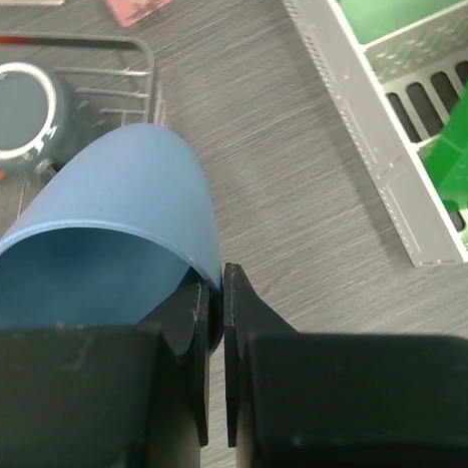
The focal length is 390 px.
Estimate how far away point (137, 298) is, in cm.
17.1
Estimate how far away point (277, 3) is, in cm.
38.1
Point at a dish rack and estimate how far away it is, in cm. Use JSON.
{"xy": [396, 86], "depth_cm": 35.4}
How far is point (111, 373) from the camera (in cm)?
3.6
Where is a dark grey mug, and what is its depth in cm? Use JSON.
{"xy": [28, 122], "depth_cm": 26.9}
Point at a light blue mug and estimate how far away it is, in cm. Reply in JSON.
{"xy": [108, 240], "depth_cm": 18.1}
